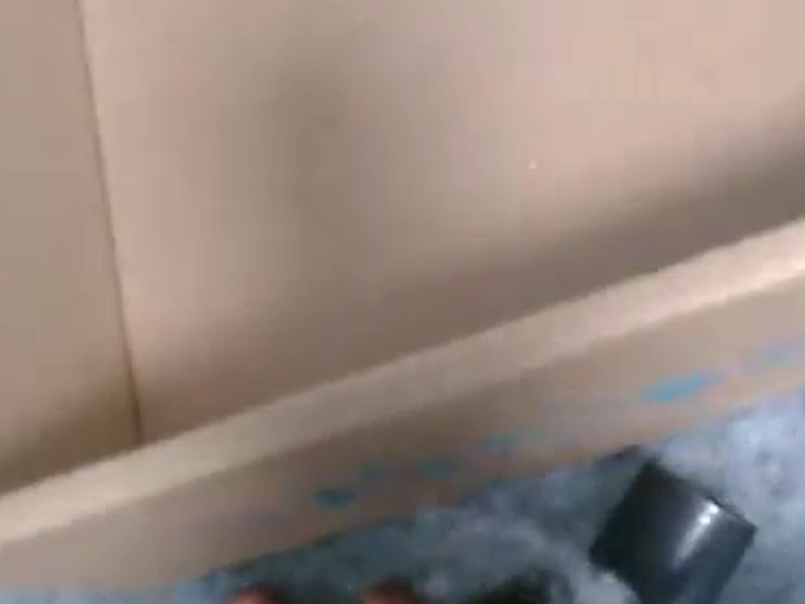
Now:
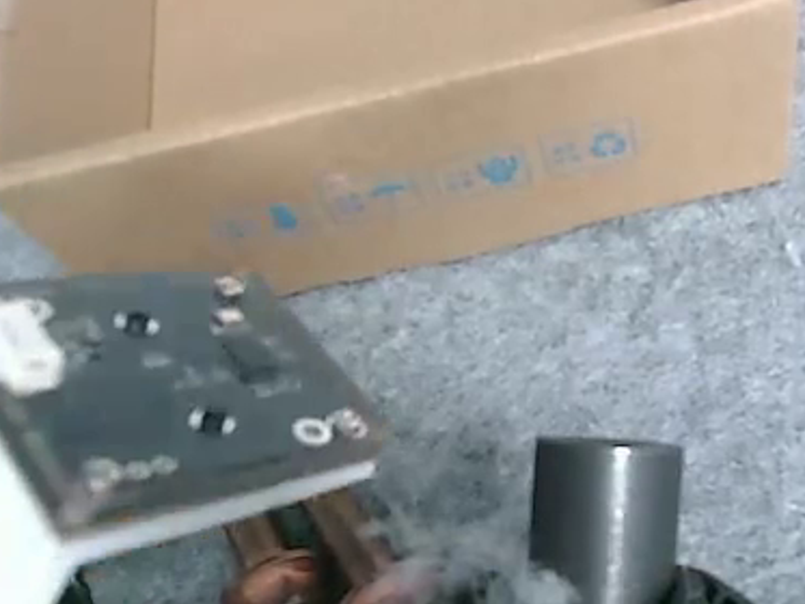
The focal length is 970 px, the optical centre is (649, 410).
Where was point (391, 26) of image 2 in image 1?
[435, 29]
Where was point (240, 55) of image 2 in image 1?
[217, 100]
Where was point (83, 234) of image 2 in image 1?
[40, 574]
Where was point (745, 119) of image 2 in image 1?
out of view
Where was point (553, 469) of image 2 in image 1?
moved
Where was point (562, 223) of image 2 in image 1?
[761, 397]
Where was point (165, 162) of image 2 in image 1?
[131, 511]
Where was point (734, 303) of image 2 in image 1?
out of view
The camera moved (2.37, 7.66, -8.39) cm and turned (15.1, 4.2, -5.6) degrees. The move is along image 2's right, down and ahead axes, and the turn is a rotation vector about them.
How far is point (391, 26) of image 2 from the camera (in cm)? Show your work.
Match in image 1: (435, 29)
Lens distortion: small
Without the rotation = (435, 29) rotated by (-15.1, -4.2, 5.6) degrees = (400, 277)
Disparity in y = 277 - 26 = 251 px
Pixels from centre = 277 - 410 = -133 px
Depth = (focal length * move down - pixels from centre * move ahead) / disparity = (970 * 7.66 - (-133) * (-8.39)) / 251 = (7430.2 - 1115.87) / 251 = 6314.33 / 251 = 25.2 cm
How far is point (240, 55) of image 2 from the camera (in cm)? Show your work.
Match in image 1: (217, 100)
Lens distortion: small
Without the rotation = (217, 100) rotated by (-15.1, -4.2, 5.6) degrees = (174, 317)
Disparity in y = 317 - 55 = 262 px
Pixels from centre = 317 - 410 = -93 px
Depth = (focal length * move down - pixels from centre * move ahead) / disparity = (970 * 7.66 - (-93) * (-8.39)) / 262 = (7430.2 - 780.27) / 262 = 6649.93 / 262 = 25.4 cm
